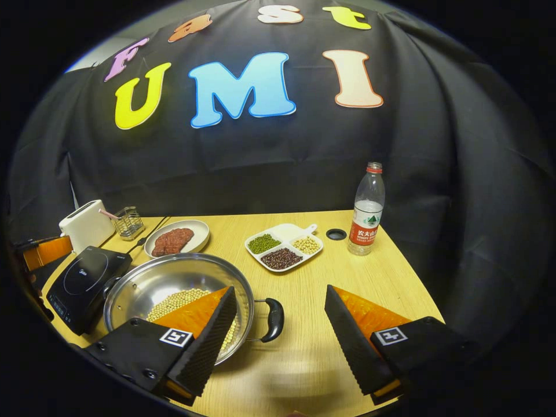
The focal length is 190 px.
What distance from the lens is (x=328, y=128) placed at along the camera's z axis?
0.532 m

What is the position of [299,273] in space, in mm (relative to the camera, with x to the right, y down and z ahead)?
(45, 152, 365)

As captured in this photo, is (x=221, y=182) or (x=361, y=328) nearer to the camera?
(x=361, y=328)

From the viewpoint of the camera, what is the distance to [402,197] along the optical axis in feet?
1.882

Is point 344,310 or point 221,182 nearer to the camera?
point 344,310

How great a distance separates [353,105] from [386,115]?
0.127 m

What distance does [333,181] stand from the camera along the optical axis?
608 millimetres

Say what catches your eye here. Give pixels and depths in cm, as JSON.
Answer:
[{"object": "pot", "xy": [178, 298], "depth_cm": 27.8}]

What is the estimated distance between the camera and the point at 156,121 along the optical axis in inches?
21.07

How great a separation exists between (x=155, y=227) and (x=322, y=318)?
63.5cm

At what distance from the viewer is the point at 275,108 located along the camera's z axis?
20.31 inches

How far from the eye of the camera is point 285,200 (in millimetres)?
652

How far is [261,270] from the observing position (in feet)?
1.260

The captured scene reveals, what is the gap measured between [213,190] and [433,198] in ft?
2.746

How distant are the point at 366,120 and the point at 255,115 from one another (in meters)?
0.365

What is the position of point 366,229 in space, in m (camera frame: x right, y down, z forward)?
(0.185, 0.049, 0.355)

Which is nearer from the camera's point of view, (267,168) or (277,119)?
(277,119)

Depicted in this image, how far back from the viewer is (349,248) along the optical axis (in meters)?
0.409
